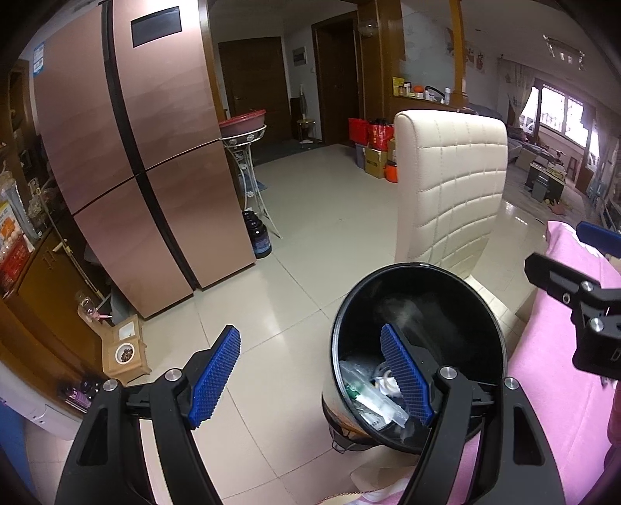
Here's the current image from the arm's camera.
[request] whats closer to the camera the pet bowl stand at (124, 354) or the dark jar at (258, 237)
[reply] pet bowl stand
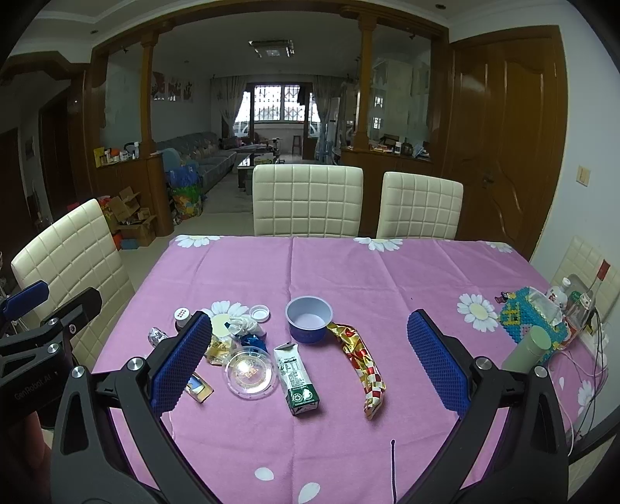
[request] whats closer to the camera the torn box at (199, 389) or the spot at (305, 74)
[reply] torn box at (199, 389)
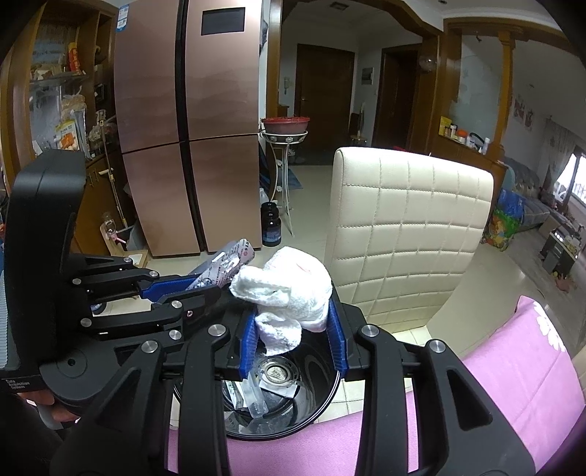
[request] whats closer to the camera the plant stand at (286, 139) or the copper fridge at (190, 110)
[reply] copper fridge
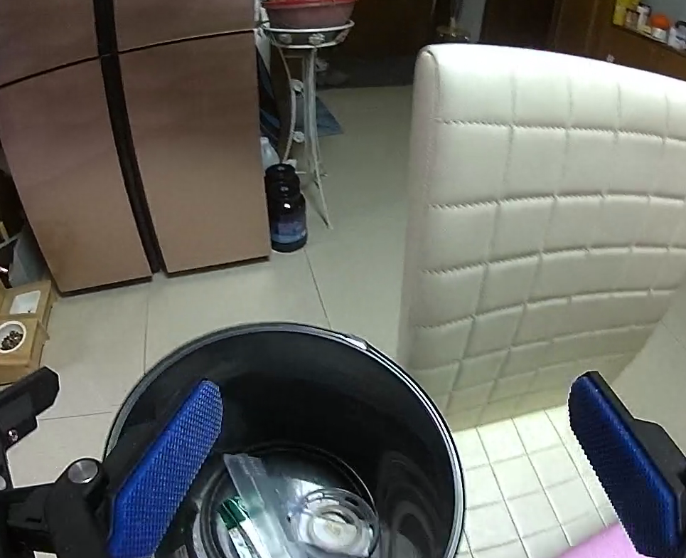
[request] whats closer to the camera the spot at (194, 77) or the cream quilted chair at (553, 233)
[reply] cream quilted chair at (553, 233)
